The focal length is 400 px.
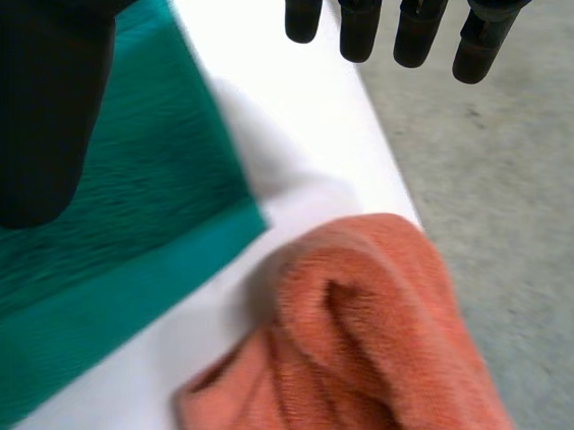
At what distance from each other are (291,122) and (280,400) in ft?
0.63

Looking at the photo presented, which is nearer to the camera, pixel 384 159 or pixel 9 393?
pixel 9 393

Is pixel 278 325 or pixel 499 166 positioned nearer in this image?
pixel 278 325

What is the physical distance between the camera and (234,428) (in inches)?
5.19

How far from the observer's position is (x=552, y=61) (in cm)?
42.2

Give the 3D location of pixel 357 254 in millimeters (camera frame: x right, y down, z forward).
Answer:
(24, 13, 135)

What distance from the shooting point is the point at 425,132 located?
0.50 m

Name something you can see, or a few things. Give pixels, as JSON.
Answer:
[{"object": "green towel", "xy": [116, 236]}]

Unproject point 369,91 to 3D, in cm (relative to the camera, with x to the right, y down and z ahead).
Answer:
(10.8, -16.0, 51.6)

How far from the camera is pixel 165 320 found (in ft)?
0.48

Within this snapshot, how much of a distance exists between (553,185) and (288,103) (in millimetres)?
342

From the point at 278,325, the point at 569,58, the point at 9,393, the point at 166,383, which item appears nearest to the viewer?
the point at 9,393

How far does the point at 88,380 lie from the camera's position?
0.12 m

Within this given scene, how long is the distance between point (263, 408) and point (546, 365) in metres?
0.51

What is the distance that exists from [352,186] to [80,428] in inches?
10.64

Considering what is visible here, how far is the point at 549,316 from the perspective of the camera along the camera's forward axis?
0.49 metres

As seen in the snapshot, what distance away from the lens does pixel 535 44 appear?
0.42 metres

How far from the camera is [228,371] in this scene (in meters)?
0.14
